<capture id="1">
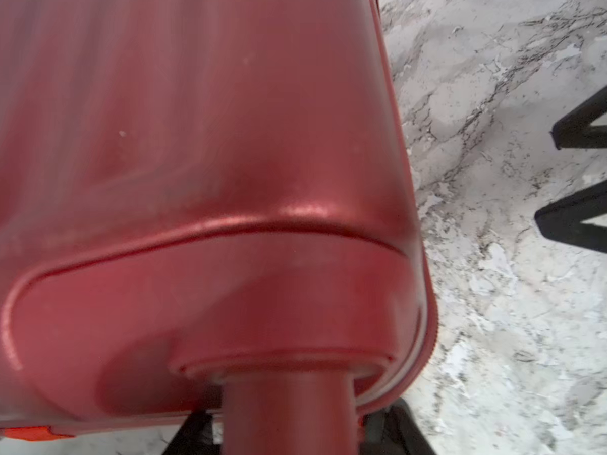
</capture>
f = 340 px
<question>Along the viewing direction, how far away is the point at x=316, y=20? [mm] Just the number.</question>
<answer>68</answer>
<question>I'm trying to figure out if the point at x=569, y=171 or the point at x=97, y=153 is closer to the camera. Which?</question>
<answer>point at x=97, y=153</answer>
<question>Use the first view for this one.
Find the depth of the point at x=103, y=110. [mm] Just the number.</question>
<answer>67</answer>
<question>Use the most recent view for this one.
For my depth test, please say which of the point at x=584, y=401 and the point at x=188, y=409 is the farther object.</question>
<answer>point at x=584, y=401</answer>
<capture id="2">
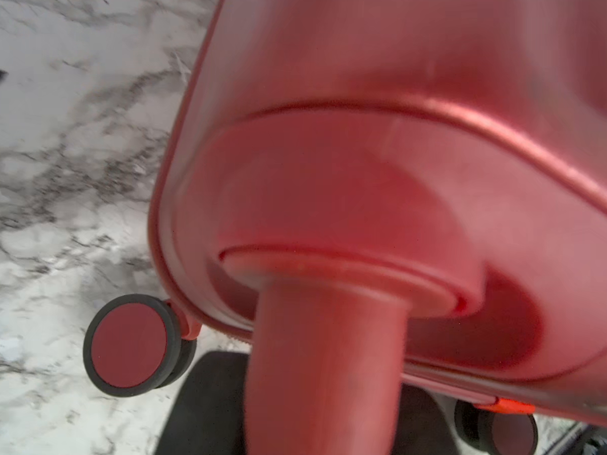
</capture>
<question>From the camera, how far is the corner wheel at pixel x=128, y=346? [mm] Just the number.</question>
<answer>189</answer>
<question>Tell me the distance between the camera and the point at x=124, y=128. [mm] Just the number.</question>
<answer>262</answer>
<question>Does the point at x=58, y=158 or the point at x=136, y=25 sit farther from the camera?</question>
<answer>point at x=136, y=25</answer>
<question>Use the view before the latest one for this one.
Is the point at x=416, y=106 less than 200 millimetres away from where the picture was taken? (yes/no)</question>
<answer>No.</answer>
